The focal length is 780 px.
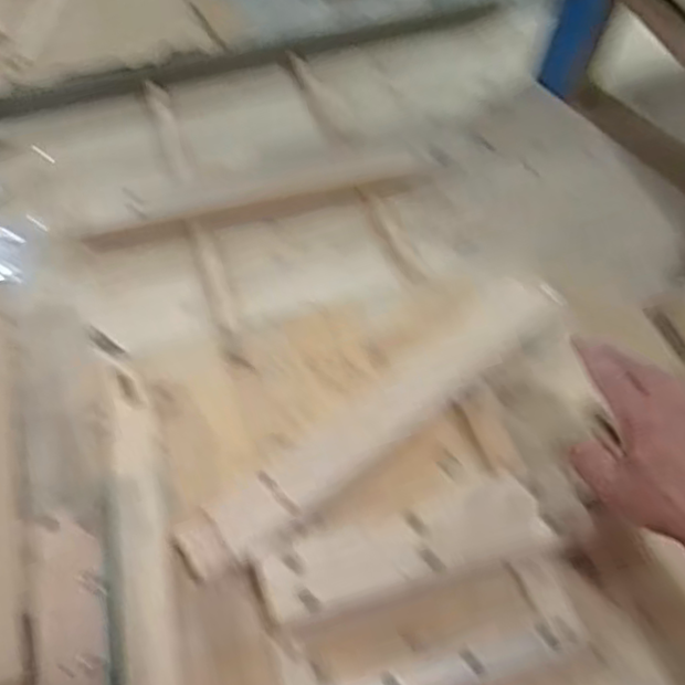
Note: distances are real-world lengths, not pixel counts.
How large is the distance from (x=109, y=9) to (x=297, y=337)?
5.367ft

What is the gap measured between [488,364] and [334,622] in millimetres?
281

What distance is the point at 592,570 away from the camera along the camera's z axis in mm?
682

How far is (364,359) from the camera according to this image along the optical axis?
759 millimetres

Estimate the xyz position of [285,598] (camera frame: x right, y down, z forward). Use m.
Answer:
(-0.047, 0.187, 0.606)

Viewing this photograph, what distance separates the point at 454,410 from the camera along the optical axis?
29.08 inches

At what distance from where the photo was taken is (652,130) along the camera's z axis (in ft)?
3.127

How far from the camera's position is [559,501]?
2.178 feet

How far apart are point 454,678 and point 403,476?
163mm

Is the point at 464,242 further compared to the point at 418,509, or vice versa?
the point at 464,242

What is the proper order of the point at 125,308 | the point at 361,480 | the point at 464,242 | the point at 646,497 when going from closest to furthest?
the point at 646,497
the point at 361,480
the point at 125,308
the point at 464,242

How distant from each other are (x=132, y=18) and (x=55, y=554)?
70.26 inches

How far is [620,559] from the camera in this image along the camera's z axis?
26.59 inches

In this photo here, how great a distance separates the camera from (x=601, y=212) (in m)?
0.918

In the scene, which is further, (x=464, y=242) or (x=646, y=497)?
(x=464, y=242)

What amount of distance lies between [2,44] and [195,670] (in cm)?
187.2

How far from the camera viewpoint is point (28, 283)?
0.790 m

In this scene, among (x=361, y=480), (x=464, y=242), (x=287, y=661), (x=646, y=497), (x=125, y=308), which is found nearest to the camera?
(x=646, y=497)

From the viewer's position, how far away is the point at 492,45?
104.9cm

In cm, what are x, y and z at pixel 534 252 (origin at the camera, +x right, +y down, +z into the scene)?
(19.7, -10.1, 87.2)

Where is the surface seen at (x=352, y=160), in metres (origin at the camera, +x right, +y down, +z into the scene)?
(0.009, -0.221, 0.930)

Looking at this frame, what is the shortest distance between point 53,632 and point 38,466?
0.156 metres
